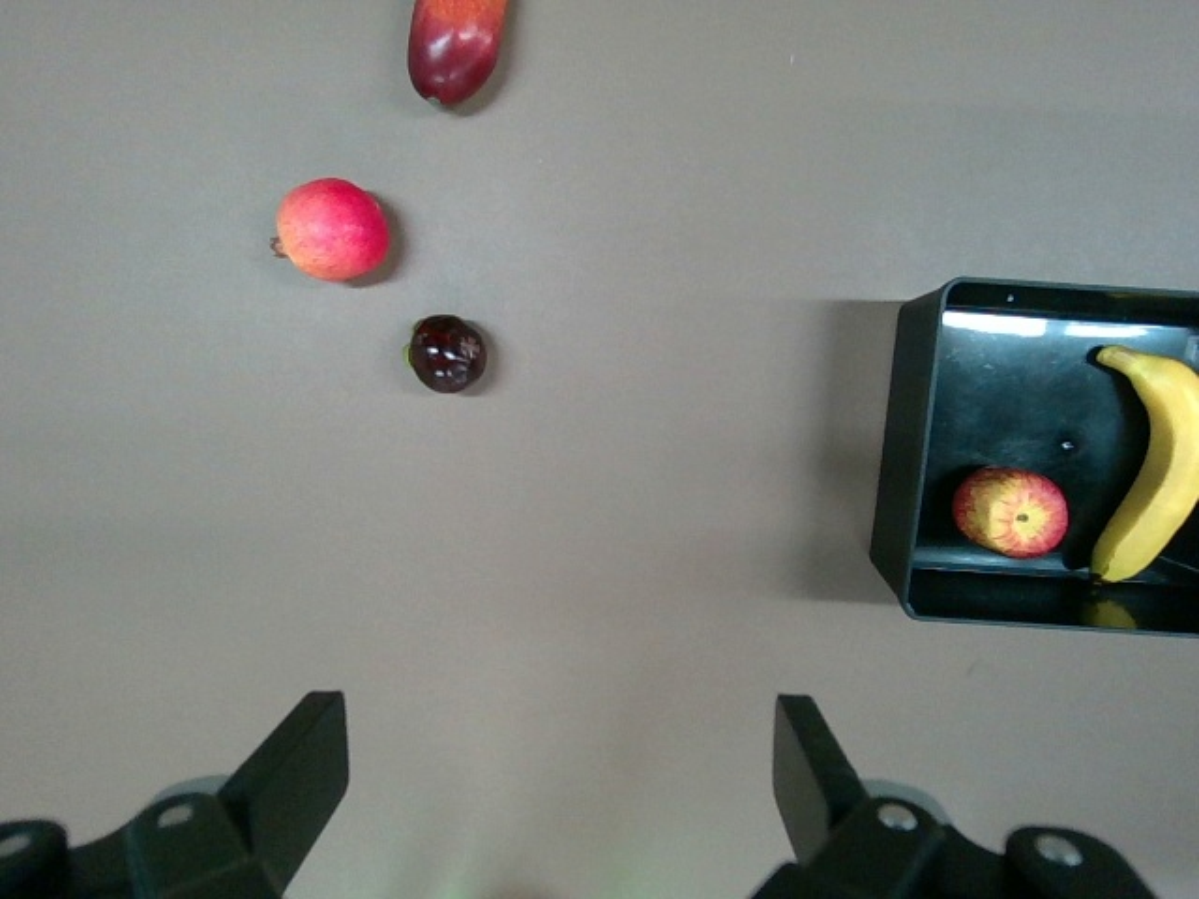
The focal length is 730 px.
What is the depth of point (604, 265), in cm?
58.6
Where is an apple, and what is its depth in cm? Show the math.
Pixel: (1012, 512)
Endpoints: (1010, 469), (1010, 557)
Size in the image = 557 − 469 = 88 px
Real size ≈ 6.7 cm
Depth = focal length × real size ÷ size in the image = 730 × 6.7 ÷ 88 = 55.6 cm
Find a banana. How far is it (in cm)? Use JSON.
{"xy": [1154, 469], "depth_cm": 57.3}
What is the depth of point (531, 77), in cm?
56.7
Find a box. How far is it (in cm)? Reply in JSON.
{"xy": [900, 450], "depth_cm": 55.5}
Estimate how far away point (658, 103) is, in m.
0.567
